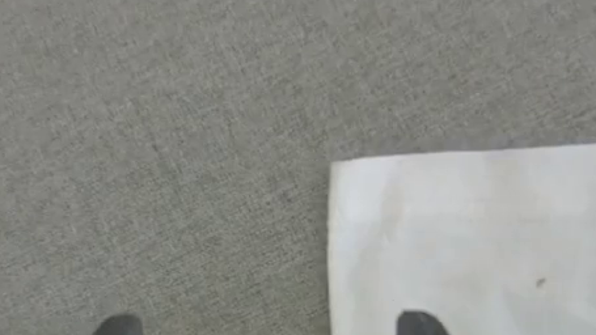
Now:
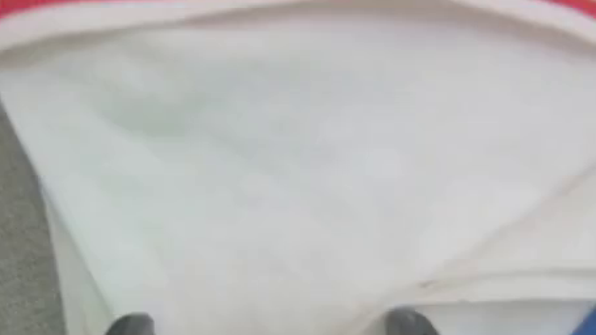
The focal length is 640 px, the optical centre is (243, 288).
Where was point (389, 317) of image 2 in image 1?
moved
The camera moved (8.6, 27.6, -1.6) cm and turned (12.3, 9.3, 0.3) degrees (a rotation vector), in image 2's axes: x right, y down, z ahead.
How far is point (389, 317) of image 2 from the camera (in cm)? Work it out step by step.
Match in image 1: it moved, so can't triangulate
Estimated depth ~ 10.7 cm
